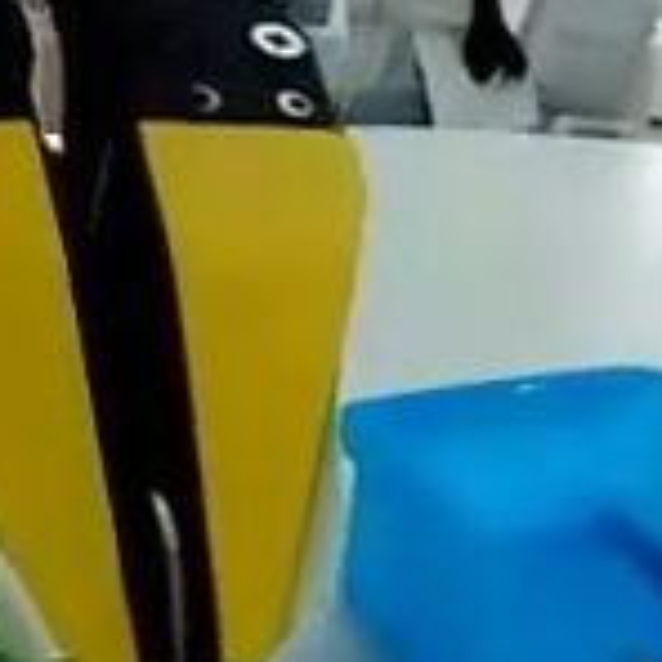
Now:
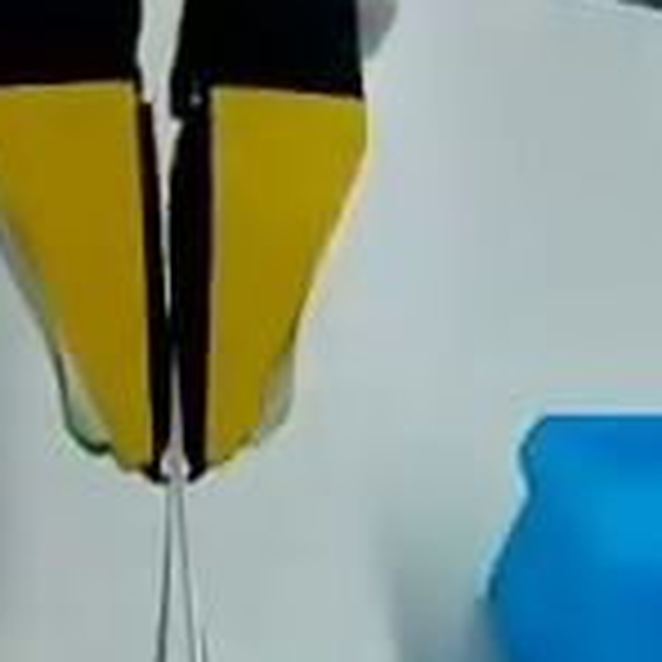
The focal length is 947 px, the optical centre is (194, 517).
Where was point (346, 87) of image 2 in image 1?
moved
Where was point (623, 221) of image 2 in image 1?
[400, 294]
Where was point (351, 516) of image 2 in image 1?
hidden
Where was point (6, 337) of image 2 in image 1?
out of view
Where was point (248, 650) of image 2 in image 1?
out of view
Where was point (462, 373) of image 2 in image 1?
hidden
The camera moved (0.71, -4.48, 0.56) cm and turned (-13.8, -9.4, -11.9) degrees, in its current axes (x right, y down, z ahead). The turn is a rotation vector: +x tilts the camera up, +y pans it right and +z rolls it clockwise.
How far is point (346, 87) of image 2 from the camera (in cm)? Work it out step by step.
Same point in image 1: it moved, so can't triangulate
Estimated depth ≈ 11.2 cm
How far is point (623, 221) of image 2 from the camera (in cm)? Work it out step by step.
Same point in image 1: (400, 294)
Lens distortion: too large to triangulate
Estimated depth ≈ 37.3 cm
